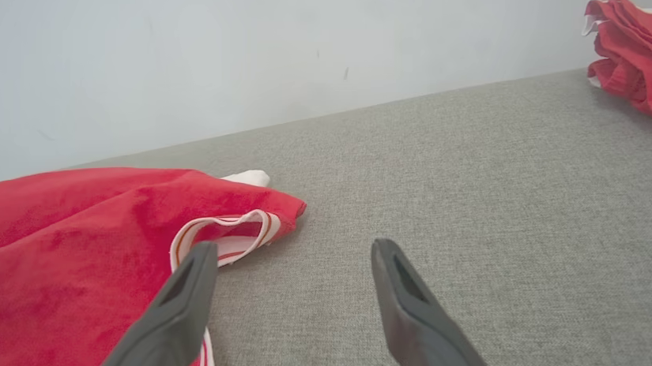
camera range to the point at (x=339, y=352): 16cm
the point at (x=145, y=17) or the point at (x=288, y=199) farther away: the point at (x=145, y=17)
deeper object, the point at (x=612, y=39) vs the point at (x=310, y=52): the point at (x=310, y=52)
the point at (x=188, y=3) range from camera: 56cm
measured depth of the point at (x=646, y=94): 25cm
